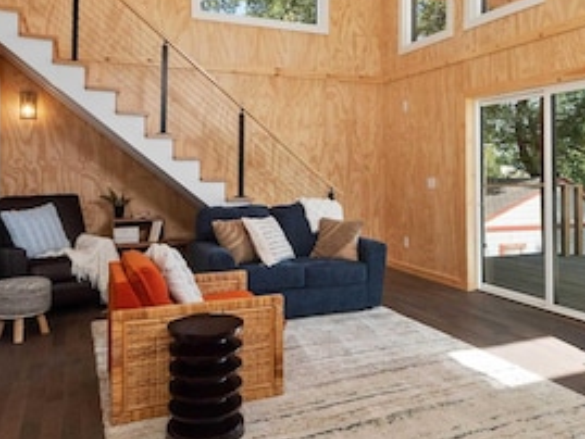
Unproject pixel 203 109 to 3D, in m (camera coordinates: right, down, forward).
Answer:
(-1.09, -1.39, 6.73)

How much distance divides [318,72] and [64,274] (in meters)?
4.16

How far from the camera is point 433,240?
6549 mm

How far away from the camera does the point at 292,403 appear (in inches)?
125

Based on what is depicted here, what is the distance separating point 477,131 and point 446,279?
5.57 ft

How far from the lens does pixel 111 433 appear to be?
2872 millimetres

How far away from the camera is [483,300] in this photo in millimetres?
5461

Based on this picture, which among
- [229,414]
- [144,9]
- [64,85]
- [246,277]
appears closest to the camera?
[229,414]

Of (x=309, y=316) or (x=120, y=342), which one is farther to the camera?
(x=309, y=316)

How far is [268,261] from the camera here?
489 cm

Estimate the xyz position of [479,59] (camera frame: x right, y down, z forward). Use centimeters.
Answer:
(198, -171, 563)

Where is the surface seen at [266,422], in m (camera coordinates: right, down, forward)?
(-0.13, 1.03, 2.95)

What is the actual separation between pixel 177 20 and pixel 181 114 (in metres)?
1.16

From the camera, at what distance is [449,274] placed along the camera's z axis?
20.6ft

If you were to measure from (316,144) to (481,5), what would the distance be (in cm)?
271

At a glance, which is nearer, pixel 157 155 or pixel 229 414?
pixel 229 414

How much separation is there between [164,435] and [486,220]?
14.1 feet

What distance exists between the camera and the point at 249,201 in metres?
6.34

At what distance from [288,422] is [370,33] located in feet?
19.6

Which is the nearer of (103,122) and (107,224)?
(103,122)

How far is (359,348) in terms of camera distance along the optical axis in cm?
403

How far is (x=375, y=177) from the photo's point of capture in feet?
25.1

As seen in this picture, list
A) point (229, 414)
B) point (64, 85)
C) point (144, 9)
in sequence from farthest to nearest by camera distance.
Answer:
point (144, 9) → point (64, 85) → point (229, 414)
